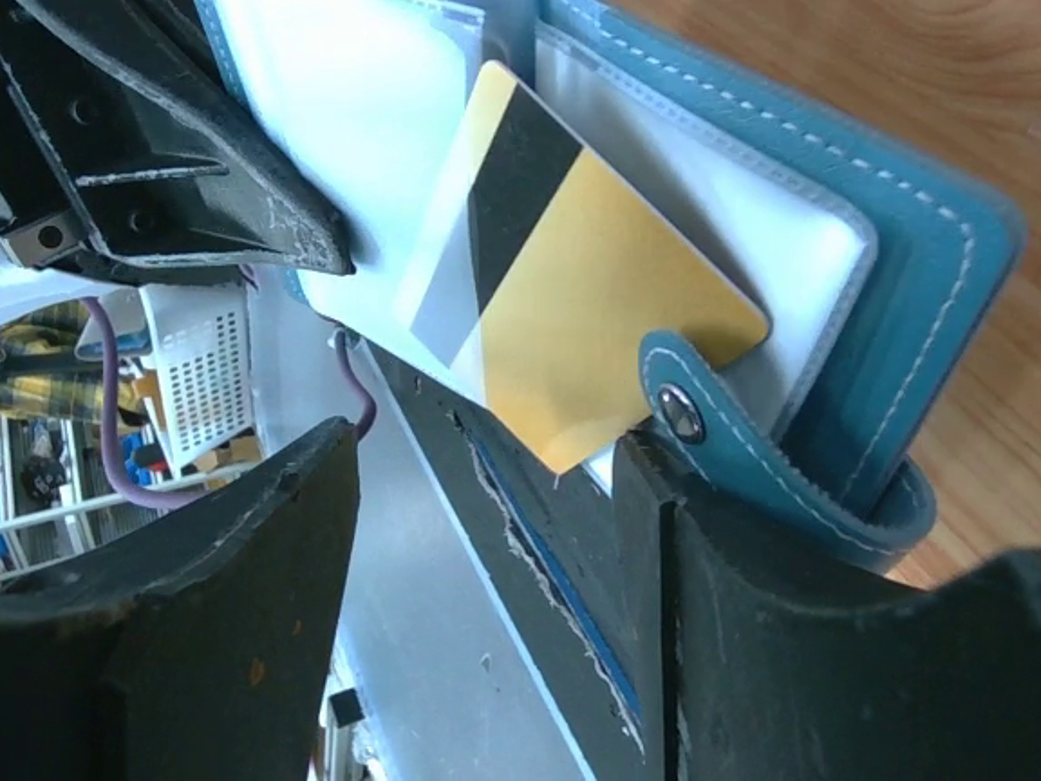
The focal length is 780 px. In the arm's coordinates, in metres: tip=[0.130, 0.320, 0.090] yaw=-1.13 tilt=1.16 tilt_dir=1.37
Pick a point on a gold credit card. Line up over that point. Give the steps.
Gold credit card: at (557, 270)
Where the gripper would land: (515, 429)
Gap right in the image ≈ 0.020 m
Gap up in the image ≈ 0.036 m
Image right, in the arm's axes = (cos(yaw), sin(yaw)) = (cos(-1.13), sin(-1.13)) = (0.427, -0.904)
Image up, in the arm's axes = (-sin(yaw), cos(yaw)) = (0.904, 0.427)
Move = gap right × image right + gap up × image up = 0.020 × (0.427, -0.904) + 0.036 × (0.904, 0.427) = (0.041, -0.003) m
Target = tip + move = (0.130, 0.320) + (0.041, -0.003) = (0.171, 0.317) m
Length of the move = √(0.041² + (-0.003)²) = 0.041 m
Lined up already (within 0.02 m)? 0.041 ≥ 0.02, so no
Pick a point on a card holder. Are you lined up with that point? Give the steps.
Card holder: at (946, 225)
Where the gripper would land: (515, 429)
Gap right in the image ≈ 0.070 m
Gap up in the image ≈ 0.048 m
Image right, in the arm's axes = (cos(yaw), sin(yaw)) = (cos(-1.13), sin(-1.13)) = (0.427, -0.904)
Image up, in the arm's axes = (-sin(yaw), cos(yaw)) = (0.904, 0.427)
Move = gap right × image right + gap up × image up = 0.070 × (0.427, -0.904) + 0.048 × (0.904, 0.427) = (0.073, -0.043) m
Target = tip + move = (0.130, 0.320) + (0.073, -0.043) = (0.203, 0.277) m
Length of the move = √(0.073² + (-0.043)²) = 0.085 m
Lined up (within 0.02 m)? 0.085 ≥ 0.02, so no
